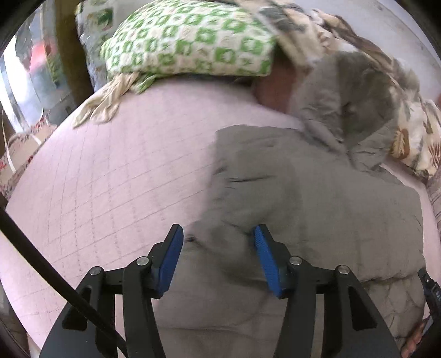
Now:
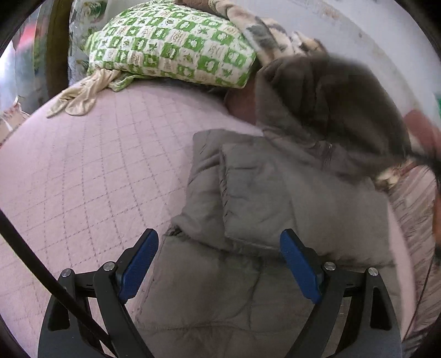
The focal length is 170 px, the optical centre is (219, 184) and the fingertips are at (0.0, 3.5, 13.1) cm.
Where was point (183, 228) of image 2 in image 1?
[197, 236]
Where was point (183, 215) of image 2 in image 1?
[201, 220]
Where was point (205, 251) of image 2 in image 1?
[219, 259]
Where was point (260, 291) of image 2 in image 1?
[271, 300]
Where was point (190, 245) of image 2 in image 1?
[204, 252]
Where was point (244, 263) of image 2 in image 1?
[256, 273]
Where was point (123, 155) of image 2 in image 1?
[146, 160]
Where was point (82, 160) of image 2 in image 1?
[108, 168]
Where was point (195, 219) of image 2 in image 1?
[210, 227]
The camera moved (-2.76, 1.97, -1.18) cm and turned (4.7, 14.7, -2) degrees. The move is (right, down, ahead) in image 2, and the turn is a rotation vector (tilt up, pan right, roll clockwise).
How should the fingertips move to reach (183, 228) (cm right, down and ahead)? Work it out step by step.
Match in image 1: (197, 236)
Lens distortion: small
Without the rotation = (197, 236) rotated by (-4.7, -14.7, 2) degrees = (146, 255)
Disparity in x = 146 - 183 = -37 px
Pixels from centre = 146 - 219 = -73 px
Depth = (focal length * move right - pixels from centre * move ahead) / disparity = (170 * (-2.76) - (-73) * (-1.18)) / (-37) = (-469.2 - 86.14) / (-37) = -555.34 / (-37) = 15.0 cm
Right of the camera: about -3.3 cm
Down from the camera: about 4.0 cm
From the fingertips = (right, down, depth) - fingertips = (-3.3, 4.0, 15.0) - (0.0, 3.5, 13.1) = (-3.3, 0.5, 1.9) cm
Between the fingers? no
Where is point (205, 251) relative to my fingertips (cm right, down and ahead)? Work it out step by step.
Match in image 1: (219, 259)
Lens distortion: small
Without the rotation = (219, 259) rotated by (-4.7, -14.7, 2) degrees = (170, 279)
Disparity in x = 170 - 205 = -35 px
Pixels from centre = 170 - 219 = -49 px
Depth = (focal length * move right - pixels from centre * move ahead) / disparity = (170 * (-2.76) - (-49) * (-1.18)) / (-35) = (-469.2 - 57.82) / (-35) = -527.02 / (-35) = 15.1 cm
Right of the camera: about -1.4 cm
Down from the camera: about 6.3 cm
From the fingertips = (right, down, depth) - fingertips = (-1.4, 6.3, 15.1) - (0.0, 3.5, 13.1) = (-1.4, 2.8, 2.0) cm
Between the fingers? no
